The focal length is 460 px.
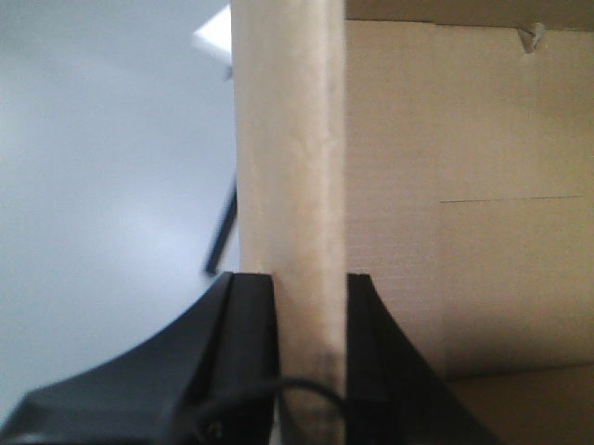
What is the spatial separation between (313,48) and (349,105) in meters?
0.249

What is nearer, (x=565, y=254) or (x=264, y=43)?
(x=264, y=43)

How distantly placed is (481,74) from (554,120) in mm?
70

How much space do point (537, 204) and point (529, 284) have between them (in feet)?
0.197

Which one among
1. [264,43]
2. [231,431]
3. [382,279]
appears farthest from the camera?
[382,279]

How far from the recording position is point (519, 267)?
33.8 centimetres

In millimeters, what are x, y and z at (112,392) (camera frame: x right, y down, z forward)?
(-23, 25, 61)

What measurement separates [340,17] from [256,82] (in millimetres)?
52

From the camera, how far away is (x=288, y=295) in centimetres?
9.5

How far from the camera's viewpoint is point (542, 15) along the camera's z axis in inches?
13.11

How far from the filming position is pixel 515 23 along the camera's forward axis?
347 millimetres

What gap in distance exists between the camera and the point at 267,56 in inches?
4.32

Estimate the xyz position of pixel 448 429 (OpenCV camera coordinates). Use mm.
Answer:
(22, 30, 61)

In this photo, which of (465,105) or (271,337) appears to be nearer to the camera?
(271,337)

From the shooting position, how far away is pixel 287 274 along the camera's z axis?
0.097m

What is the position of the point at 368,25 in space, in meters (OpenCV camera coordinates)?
(0.059, -0.127, 0.328)

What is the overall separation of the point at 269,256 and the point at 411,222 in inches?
8.99

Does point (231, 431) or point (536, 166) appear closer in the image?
point (231, 431)

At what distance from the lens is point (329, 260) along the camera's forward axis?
8.2cm

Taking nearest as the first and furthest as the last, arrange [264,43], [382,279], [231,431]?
[231,431] → [264,43] → [382,279]

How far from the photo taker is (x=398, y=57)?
1.069ft

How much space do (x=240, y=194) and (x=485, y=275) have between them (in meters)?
0.213

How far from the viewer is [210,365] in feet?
0.250
